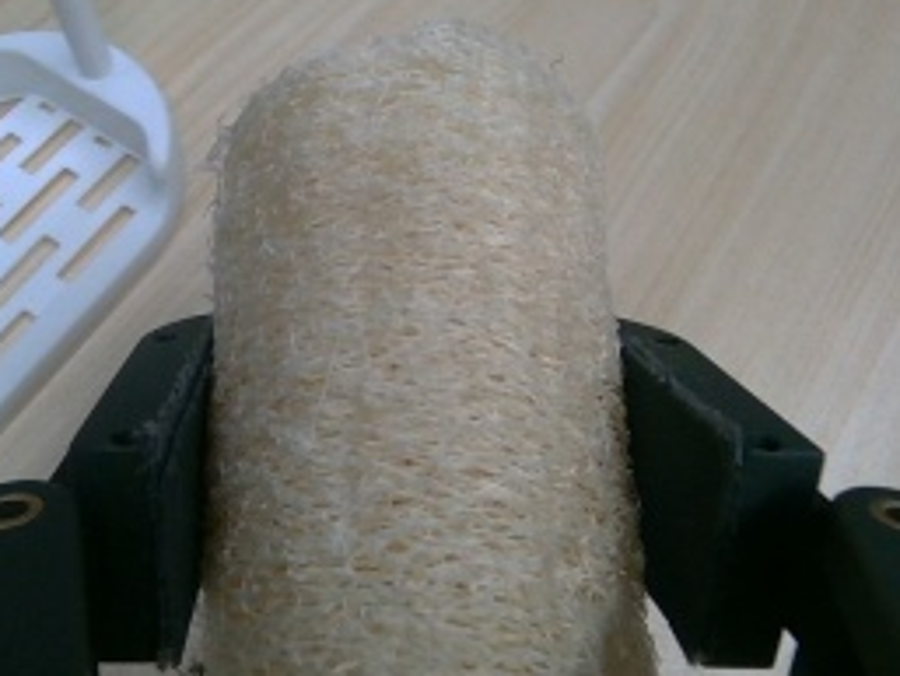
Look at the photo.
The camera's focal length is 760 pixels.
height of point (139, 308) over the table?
0.0 inches
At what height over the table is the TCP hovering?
1.7 inches
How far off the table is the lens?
5.8 inches
